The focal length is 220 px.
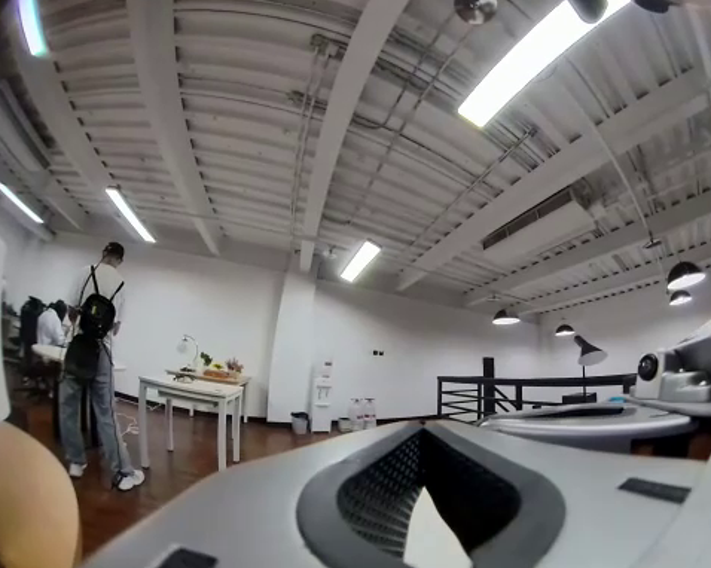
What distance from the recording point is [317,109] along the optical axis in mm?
1605

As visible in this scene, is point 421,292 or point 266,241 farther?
point 421,292

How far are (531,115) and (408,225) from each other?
6.060 feet

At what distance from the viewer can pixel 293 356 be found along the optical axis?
130.19 inches

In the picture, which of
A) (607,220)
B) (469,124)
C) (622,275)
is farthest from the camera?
(622,275)

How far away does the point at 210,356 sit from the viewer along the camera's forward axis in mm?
3101

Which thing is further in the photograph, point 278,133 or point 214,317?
point 214,317

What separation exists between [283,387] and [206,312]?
1599 millimetres

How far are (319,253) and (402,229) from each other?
1503 mm

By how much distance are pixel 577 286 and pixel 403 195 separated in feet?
13.970

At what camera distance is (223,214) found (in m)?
3.070

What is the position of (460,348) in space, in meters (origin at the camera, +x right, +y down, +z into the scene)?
(2.174, 1.365, 4.228)

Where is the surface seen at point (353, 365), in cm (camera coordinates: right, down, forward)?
(-7.0, 131.7, 356.5)

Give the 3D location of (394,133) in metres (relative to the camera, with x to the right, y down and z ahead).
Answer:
(0.264, -1.259, 1.694)

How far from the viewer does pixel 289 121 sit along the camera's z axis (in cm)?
173.0

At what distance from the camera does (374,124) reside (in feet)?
5.437

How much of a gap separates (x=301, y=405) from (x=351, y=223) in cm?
267.9

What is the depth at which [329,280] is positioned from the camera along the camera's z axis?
389.7cm

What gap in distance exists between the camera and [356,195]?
2482 millimetres

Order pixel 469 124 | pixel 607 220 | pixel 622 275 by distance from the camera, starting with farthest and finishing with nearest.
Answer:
pixel 622 275 > pixel 607 220 > pixel 469 124

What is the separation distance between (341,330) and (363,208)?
1.973 metres

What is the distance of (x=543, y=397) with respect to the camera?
3.439m

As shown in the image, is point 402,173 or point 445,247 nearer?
point 402,173
